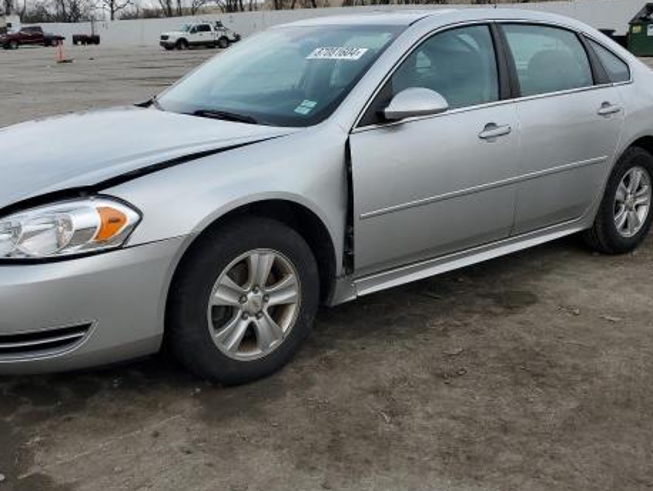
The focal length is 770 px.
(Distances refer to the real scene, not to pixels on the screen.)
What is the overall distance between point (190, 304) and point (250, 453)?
1.95 feet

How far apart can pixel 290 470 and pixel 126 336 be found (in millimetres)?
774

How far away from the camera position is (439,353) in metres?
3.57

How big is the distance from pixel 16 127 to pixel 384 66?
191 cm

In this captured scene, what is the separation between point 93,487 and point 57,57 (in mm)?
39145

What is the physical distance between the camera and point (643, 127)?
189 inches

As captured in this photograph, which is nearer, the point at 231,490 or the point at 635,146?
the point at 231,490

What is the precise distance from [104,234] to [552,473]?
176 centimetres

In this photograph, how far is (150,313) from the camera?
9.38ft

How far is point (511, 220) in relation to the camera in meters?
4.13

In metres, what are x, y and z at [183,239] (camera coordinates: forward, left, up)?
(2.85, 0.54, 0.02)

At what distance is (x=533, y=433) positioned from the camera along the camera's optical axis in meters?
2.92

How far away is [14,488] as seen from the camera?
2.55 metres

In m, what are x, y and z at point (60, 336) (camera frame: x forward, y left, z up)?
(2.72, 0.95, -0.32)

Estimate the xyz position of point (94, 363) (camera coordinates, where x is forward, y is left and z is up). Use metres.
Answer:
(2.84, 0.86, -0.44)

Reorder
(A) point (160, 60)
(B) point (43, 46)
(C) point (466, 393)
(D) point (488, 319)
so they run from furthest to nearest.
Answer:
(B) point (43, 46)
(A) point (160, 60)
(D) point (488, 319)
(C) point (466, 393)

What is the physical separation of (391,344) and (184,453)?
125cm

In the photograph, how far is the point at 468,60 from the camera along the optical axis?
397 cm

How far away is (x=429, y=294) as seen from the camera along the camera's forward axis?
4305mm

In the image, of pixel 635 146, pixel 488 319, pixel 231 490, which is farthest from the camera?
pixel 635 146

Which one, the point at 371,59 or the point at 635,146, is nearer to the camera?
the point at 371,59

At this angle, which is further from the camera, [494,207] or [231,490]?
[494,207]

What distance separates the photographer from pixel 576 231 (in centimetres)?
469
